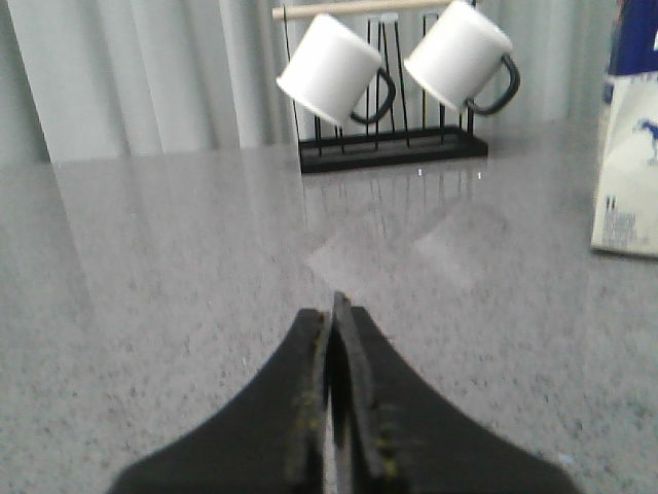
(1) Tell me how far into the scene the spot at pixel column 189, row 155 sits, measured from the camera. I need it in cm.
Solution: 75.3 cm.
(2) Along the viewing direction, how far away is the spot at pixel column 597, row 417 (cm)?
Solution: 21.2 cm.
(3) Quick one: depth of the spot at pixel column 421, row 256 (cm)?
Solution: 36.9 cm.
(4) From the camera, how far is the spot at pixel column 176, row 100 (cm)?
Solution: 74.4 cm.
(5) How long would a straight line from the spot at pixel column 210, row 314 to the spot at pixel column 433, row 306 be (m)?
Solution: 0.139 m.
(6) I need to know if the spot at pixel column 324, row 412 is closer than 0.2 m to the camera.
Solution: Yep.
